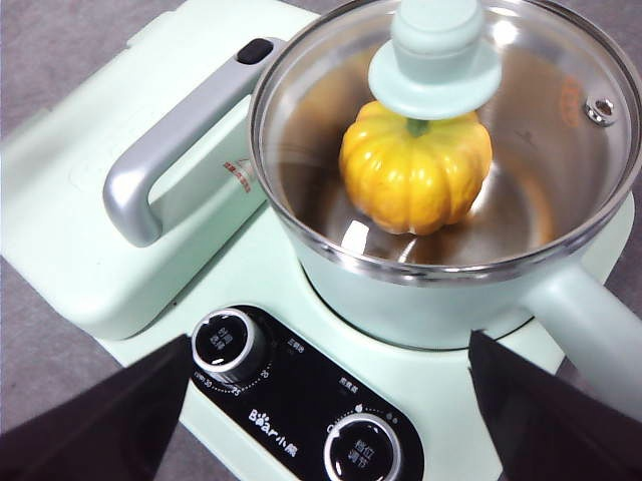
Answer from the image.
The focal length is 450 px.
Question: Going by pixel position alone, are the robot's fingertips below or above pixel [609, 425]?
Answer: above

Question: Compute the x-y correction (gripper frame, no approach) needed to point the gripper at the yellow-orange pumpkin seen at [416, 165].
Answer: right by 4.3cm, up by 2.5cm

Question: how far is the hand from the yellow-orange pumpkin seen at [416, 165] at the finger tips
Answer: around 12.7cm

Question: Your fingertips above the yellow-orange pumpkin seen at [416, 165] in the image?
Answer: no

